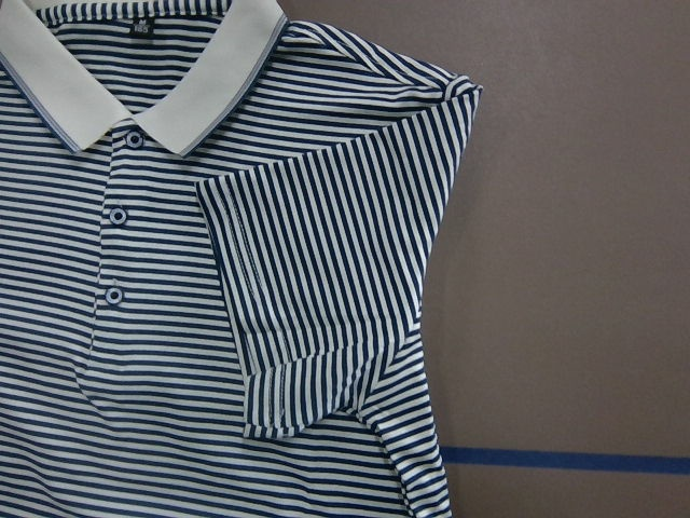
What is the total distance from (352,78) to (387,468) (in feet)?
0.78

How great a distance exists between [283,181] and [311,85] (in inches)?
2.52

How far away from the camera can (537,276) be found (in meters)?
0.30

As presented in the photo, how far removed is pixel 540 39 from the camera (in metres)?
0.31

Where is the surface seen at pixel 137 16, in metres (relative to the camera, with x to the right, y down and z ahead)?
(-0.134, -0.154, 0.318)

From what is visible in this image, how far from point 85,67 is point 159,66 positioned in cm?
5.0

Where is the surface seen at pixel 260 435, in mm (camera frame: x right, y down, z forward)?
(-49, 102, 286)

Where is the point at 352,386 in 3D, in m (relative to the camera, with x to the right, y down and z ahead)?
(0.003, 0.075, 0.290)

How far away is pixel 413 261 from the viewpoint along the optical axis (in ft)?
0.97

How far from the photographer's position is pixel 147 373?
30.5 centimetres

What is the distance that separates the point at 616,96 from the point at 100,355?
0.35 metres

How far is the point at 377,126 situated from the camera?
31.2 centimetres

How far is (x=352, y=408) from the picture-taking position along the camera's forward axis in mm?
294

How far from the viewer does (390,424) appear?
0.29 m

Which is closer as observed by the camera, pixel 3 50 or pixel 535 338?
pixel 535 338

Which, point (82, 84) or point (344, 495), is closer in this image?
point (344, 495)

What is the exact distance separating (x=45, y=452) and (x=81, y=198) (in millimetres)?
159

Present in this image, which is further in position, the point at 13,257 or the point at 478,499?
the point at 13,257

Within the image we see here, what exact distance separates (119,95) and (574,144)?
0.942 feet

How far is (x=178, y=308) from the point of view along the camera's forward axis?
1.014ft

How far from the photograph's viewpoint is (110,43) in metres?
0.32
